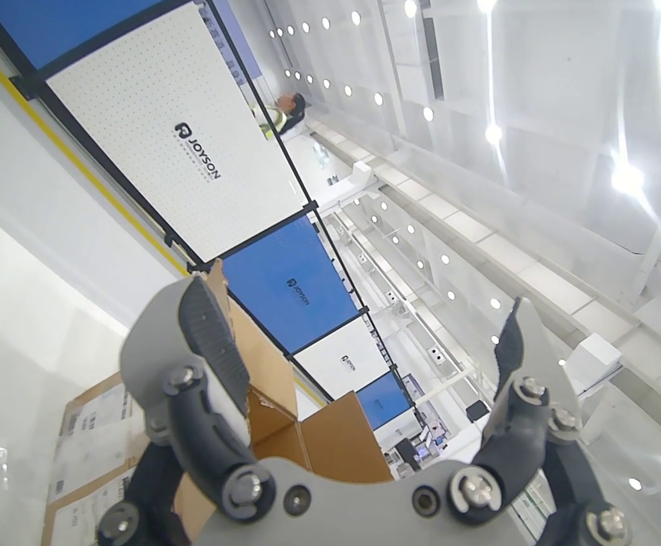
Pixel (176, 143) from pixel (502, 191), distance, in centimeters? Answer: around 540.8 centimeters
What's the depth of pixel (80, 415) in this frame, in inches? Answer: around 13.2 inches
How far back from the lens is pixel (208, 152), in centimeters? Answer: around 220.9 centimeters
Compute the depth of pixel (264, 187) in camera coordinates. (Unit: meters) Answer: around 2.464 meters
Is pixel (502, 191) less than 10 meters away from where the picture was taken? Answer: yes
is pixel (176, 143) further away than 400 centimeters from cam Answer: no
